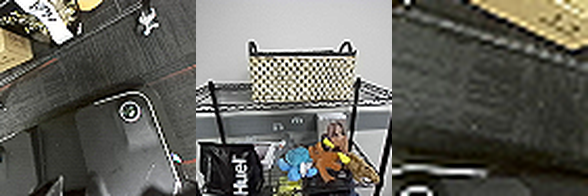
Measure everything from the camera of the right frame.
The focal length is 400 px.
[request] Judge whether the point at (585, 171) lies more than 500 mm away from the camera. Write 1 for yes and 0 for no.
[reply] 1
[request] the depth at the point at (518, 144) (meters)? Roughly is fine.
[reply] 0.92 m
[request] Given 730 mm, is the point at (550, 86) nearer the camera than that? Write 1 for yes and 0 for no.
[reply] 0
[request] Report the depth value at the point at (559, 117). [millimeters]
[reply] 964 mm
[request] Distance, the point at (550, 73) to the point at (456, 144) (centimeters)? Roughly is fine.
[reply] 28 cm
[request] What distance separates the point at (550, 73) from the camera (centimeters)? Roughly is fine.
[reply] 97 cm
